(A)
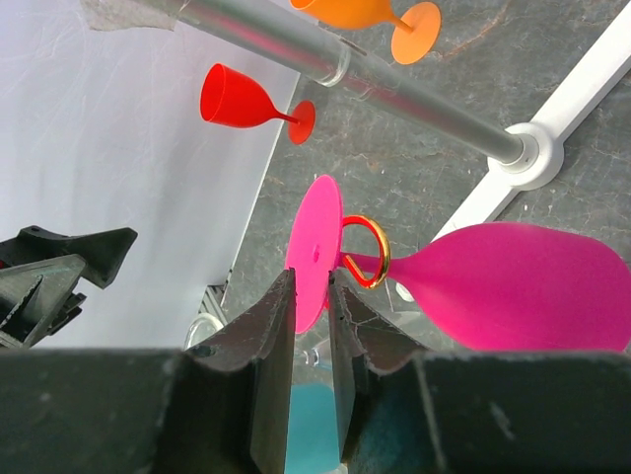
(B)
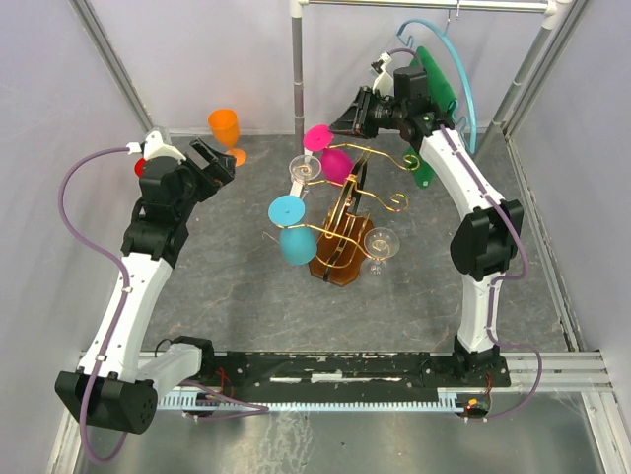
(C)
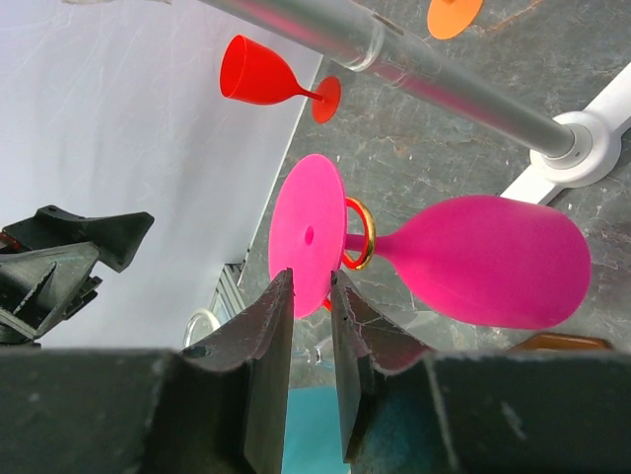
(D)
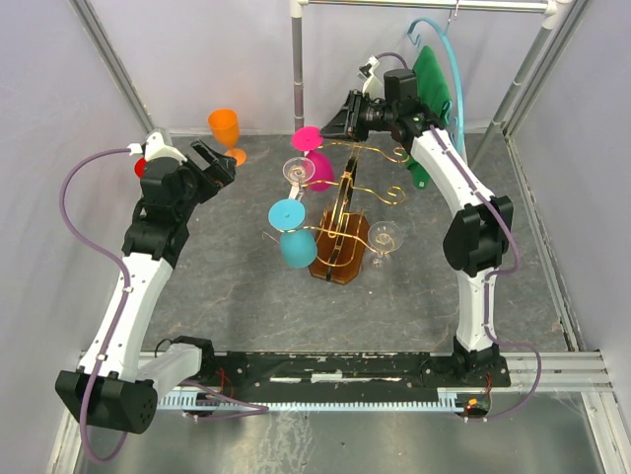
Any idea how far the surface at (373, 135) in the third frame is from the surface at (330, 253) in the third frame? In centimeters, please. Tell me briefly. Roughly 40.5 cm in a straight line.
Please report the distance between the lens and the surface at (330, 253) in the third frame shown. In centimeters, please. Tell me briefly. Approximately 15.5 cm.
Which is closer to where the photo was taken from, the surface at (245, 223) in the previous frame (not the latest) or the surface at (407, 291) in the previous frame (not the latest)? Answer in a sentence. The surface at (407, 291) in the previous frame (not the latest) is nearer.
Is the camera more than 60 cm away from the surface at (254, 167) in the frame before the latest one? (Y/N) Y
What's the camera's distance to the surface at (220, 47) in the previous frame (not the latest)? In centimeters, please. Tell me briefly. Estimated at 63.4 cm.
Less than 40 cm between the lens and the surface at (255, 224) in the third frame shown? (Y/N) N
